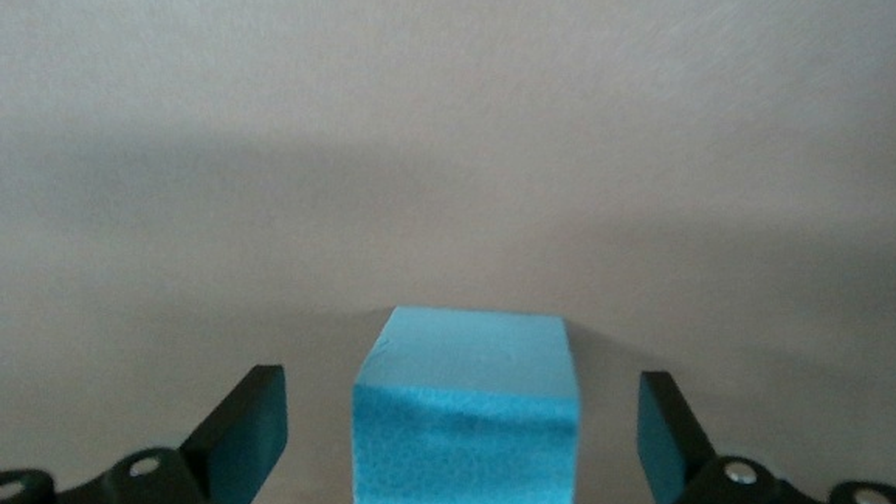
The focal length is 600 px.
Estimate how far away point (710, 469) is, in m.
0.108
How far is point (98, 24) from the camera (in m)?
0.202
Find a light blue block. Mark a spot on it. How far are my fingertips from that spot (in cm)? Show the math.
Where the fingertips would meet: at (463, 401), depth ≈ 16.4 cm
Light blue block: at (462, 396), depth ≈ 14.9 cm
Forward = object depth - fingertip depth = 14.9 - 16.4 = -1.5 cm
Right of the fingertips ≈ 0.1 cm
Down from the fingertips ≈ -0.7 cm
Total distance = sqrt(forward^2 + right^2 + down^2) = sqrt((-1.5)^2 + 0.1^2 + (-0.7)^2) = 1.7 cm
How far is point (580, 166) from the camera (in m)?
0.202
